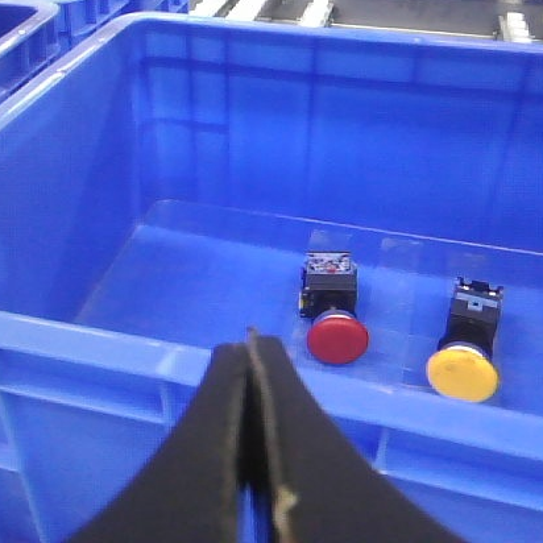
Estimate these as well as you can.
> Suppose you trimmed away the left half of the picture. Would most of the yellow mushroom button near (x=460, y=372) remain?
Yes
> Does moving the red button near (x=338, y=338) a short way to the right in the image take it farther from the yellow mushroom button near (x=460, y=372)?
No
